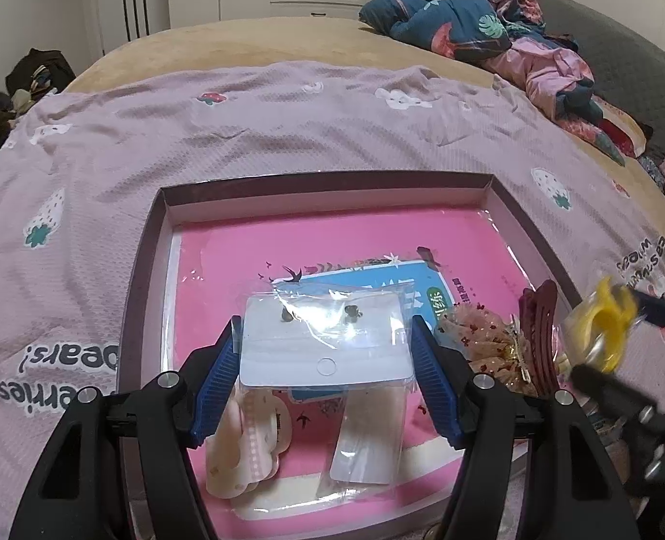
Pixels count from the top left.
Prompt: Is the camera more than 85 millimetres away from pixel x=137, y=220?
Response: Yep

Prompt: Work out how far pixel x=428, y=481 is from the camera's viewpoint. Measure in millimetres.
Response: 129

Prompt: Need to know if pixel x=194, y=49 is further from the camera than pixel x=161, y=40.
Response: Nope

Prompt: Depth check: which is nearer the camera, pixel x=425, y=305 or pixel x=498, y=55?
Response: pixel x=425, y=305

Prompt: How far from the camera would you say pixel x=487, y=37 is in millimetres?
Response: 666

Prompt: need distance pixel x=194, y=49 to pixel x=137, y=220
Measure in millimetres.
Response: 730

